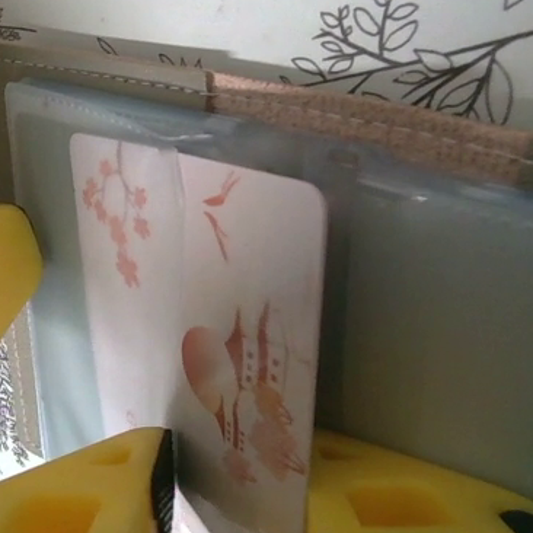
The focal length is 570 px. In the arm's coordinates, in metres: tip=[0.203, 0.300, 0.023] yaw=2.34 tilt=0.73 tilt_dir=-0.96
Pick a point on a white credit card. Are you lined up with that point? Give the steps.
White credit card: pixel (242, 308)
Going straight down, the gripper lands at: (224, 450)
Gap right in the image ≈ 0.010 m
Gap up in the image ≈ 0.033 m
Image right, in the arm's axes = (cos(yaw), sin(yaw)) = (cos(2.34), sin(2.34)) = (-0.696, 0.718)
Image up, in the arm's axes = (-sin(yaw), cos(yaw)) = (-0.718, -0.696)
Move = gap right × image right + gap up × image up = 0.010 × (-0.696, 0.718) + 0.033 × (-0.718, -0.696) = (-0.031, -0.016) m
Target = tip + move = (0.203, 0.300) + (-0.031, -0.016) = (0.172, 0.284) m
Distance to move = √((-0.031)² + (-0.016)²) = 0.035 m
Lined up (within 0.02 m)? 0.035 ≥ 0.02, so no
